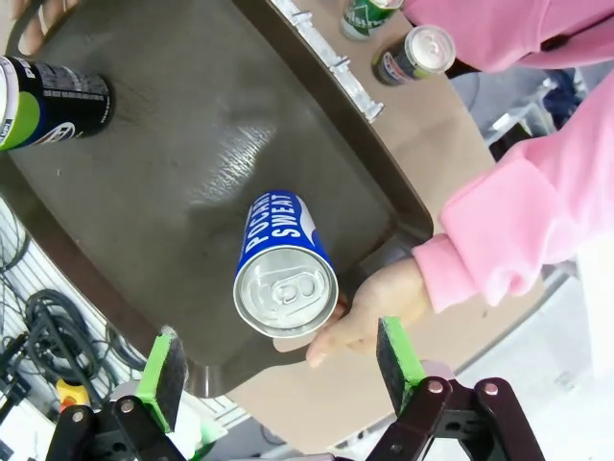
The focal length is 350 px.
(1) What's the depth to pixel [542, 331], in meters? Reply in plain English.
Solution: Along the camera's viewing axis, pixel [542, 331] is 1.528 meters out.
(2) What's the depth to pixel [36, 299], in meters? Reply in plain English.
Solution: Along the camera's viewing axis, pixel [36, 299] is 0.600 meters out.
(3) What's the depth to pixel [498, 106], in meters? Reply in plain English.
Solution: Along the camera's viewing axis, pixel [498, 106] is 1.322 meters out.
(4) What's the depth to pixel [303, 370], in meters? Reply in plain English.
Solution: Along the camera's viewing axis, pixel [303, 370] is 0.568 meters out.
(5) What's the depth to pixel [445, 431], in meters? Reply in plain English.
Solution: Along the camera's viewing axis, pixel [445, 431] is 0.088 meters out.
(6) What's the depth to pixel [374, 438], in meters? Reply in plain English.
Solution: Along the camera's viewing axis, pixel [374, 438] is 1.706 meters out.
